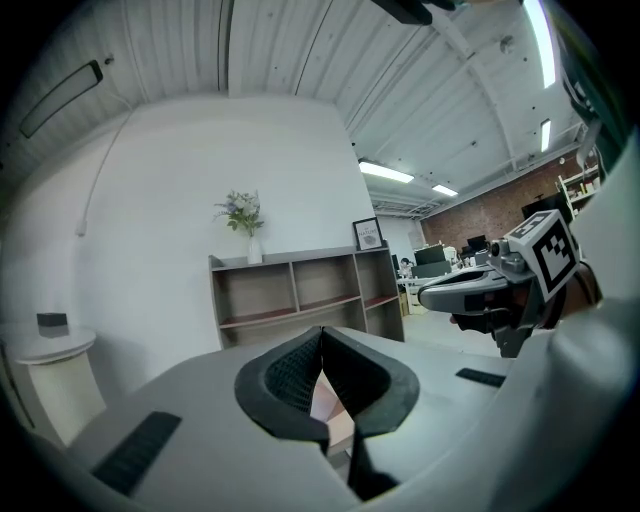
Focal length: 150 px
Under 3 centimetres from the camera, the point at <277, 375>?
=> no
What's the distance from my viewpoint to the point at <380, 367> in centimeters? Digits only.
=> 6.1
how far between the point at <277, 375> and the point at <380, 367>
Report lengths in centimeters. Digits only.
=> 5.1
